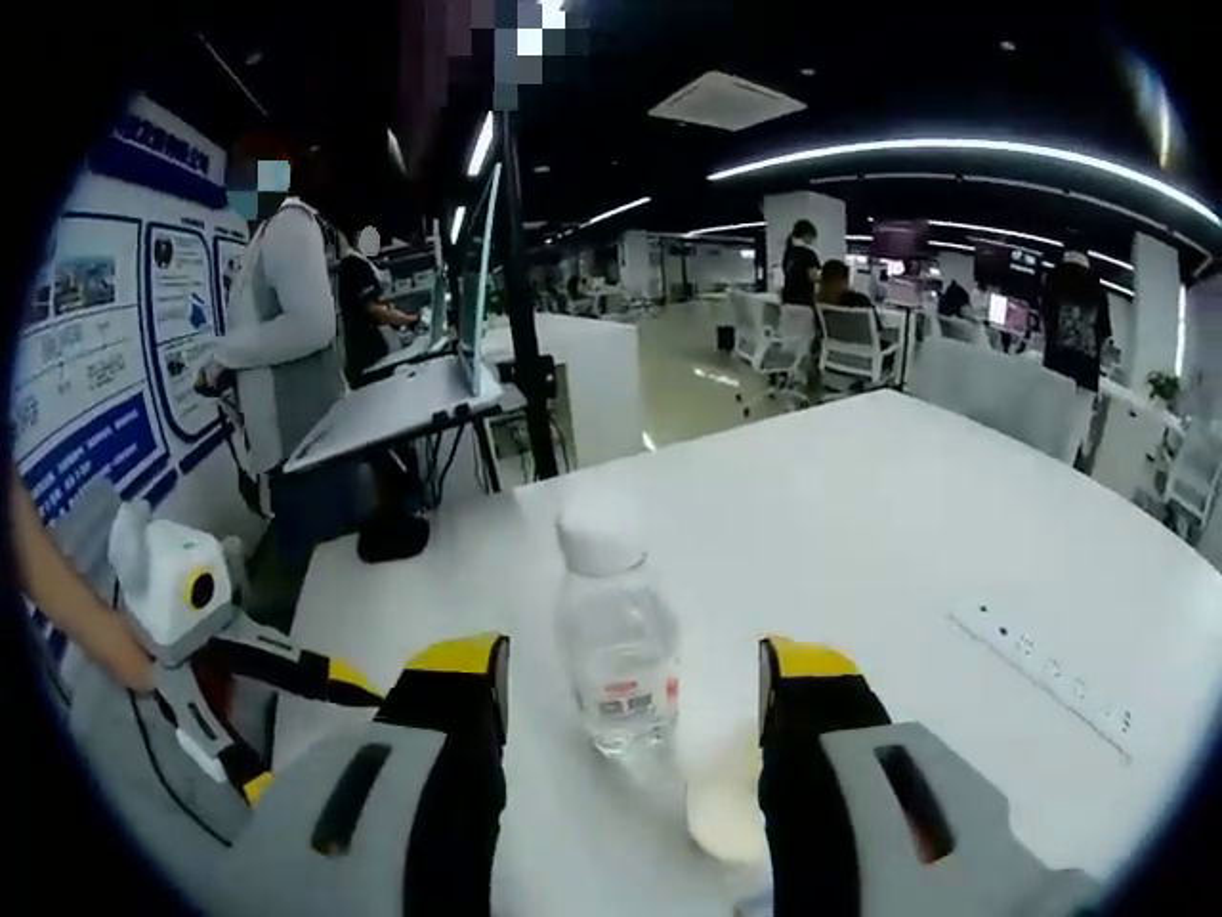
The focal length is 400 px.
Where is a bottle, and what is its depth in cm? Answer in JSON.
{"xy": [617, 629], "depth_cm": 14.6}
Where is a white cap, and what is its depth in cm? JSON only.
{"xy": [596, 526], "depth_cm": 13.6}
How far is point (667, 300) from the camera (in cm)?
505.4
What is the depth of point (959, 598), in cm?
26.8
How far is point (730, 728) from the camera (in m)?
0.21
